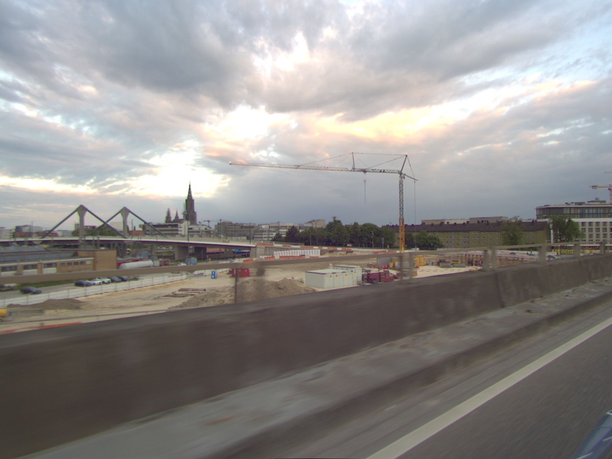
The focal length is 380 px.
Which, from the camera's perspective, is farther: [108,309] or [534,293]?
[108,309]

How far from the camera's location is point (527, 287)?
6799 millimetres

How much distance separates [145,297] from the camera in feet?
250

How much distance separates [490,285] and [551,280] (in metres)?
2.57

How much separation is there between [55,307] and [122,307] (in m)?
12.3

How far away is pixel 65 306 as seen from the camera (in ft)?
207

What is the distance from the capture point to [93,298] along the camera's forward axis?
76214mm

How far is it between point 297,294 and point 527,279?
42415 millimetres

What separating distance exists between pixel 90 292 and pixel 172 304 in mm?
29556

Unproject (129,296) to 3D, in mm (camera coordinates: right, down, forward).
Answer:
(-36476, 13262, 79187)

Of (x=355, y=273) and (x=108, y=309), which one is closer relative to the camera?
(x=108, y=309)

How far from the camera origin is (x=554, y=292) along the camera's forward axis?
752cm

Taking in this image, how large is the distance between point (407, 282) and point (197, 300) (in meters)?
42.7

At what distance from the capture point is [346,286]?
72.8 metres

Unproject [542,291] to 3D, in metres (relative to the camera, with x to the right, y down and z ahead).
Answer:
(4.58, 1.15, 7.27)

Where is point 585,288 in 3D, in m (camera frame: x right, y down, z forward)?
(6.01, 1.23, 8.07)

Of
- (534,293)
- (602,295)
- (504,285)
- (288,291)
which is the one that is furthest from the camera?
(288,291)

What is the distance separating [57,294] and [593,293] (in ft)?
295

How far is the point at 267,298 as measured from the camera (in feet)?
154

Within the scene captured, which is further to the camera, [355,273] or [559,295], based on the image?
[355,273]

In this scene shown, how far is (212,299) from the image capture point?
153 ft

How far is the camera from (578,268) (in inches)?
343

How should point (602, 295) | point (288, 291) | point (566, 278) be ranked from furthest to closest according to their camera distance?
point (288, 291) → point (566, 278) → point (602, 295)
